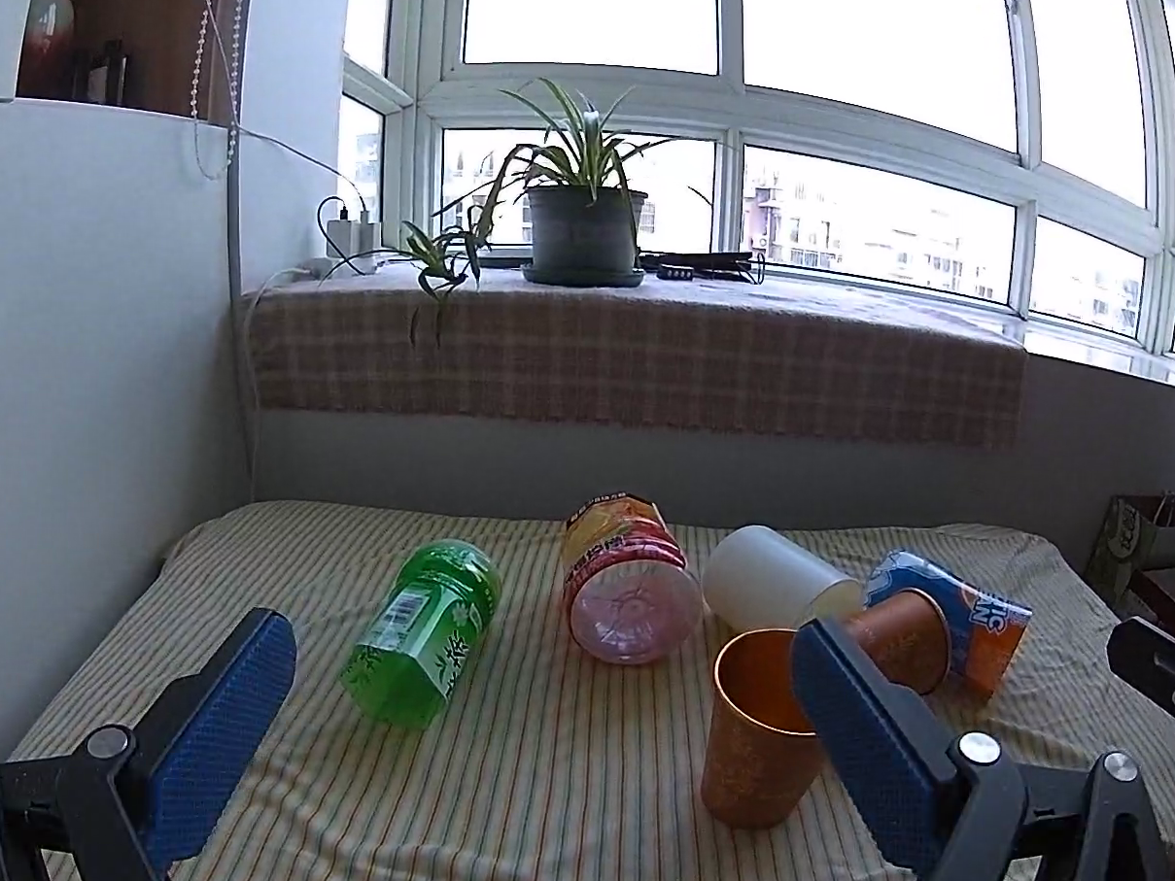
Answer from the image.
Input: Which of the green bottle seen at <407, 660> or the white cup would a right-to-left scan of the image pass over second?
(A) the green bottle
(B) the white cup
Output: (A) the green bottle
Input: To check whether a tray fits between them, you run a ruler from the white cup toward the green bottle seen at <407, 660>. Which way in the picture does it point, right or left?
(A) left
(B) right
Output: (A) left
